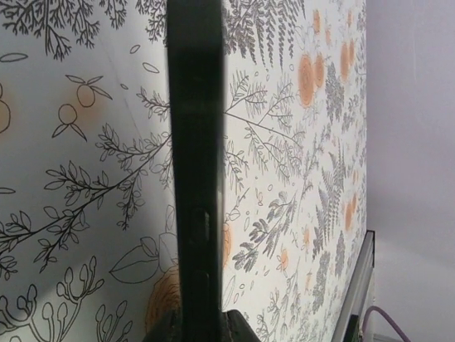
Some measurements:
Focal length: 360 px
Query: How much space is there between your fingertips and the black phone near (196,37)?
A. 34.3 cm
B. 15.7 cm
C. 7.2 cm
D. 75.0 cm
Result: C
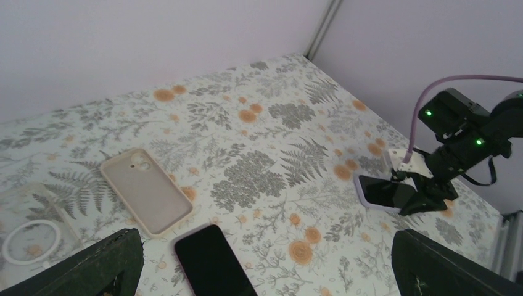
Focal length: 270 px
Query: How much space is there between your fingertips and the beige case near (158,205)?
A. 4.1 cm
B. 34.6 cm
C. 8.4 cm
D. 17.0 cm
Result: B
